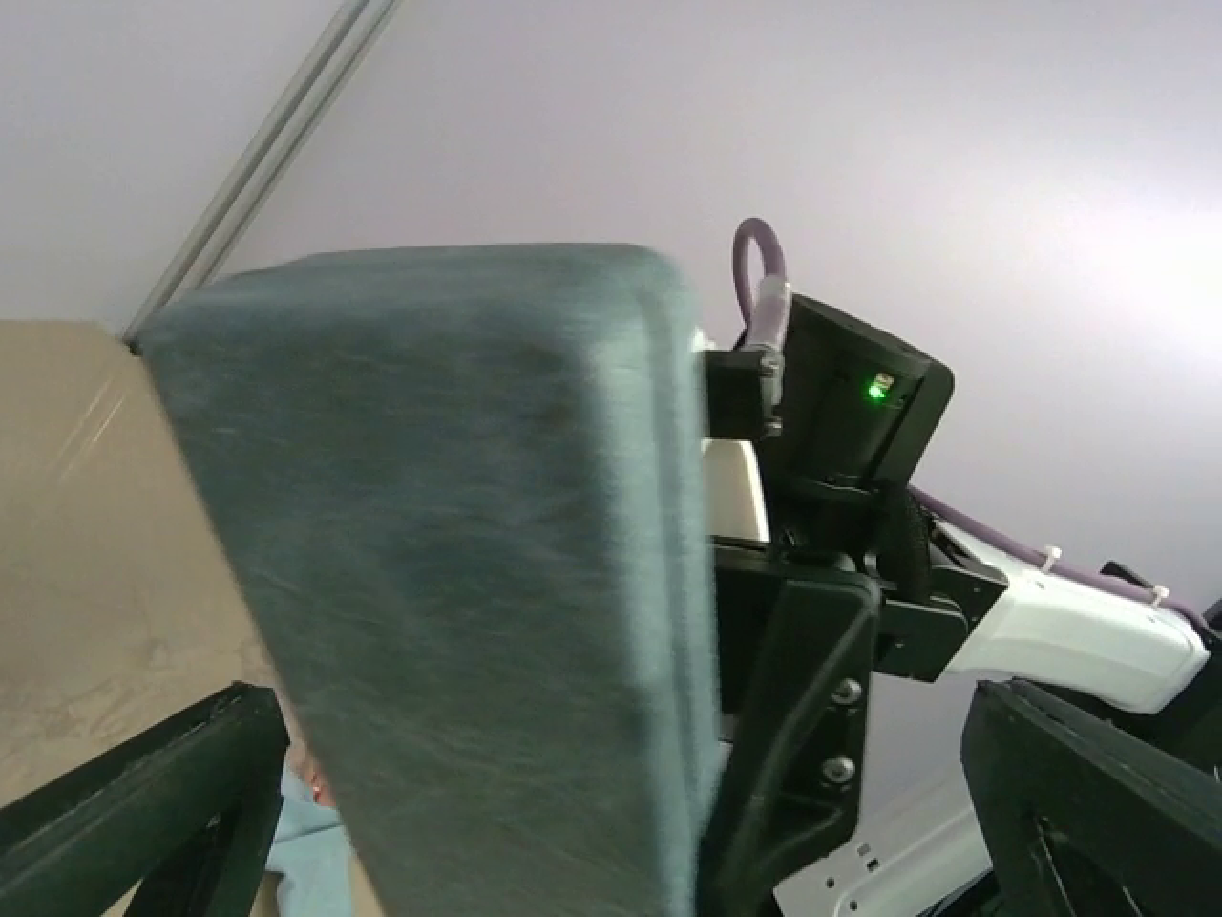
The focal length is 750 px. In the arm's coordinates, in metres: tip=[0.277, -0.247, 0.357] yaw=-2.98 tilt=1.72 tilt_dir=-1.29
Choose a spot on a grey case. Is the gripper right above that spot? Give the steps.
Grey case: at (440, 444)
Spot straight below the gripper: (623, 725)
Error right in the image ≈ -0.040 m
Error up in the image ≈ -0.001 m
Image right, in the arm's axes = (cos(yaw), sin(yaw)) = (cos(-2.98), sin(-2.98)) = (-0.987, -0.161)
Image up, in the arm's axes = (-sin(yaw), cos(yaw)) = (0.161, -0.987)
Move = error right × image right + error up × image up = -0.040 × (-0.987, -0.161) + (-0.001) × (0.161, -0.987) = (0.039, 0.007) m
Goal = tip + move = (0.277, -0.247) + (0.039, 0.007) = (0.316, -0.240) m
Length of the move = √(0.039² + 0.007²) = 0.040 m
Lined up (within 0.02 m)? 0.040 ≥ 0.02, so no
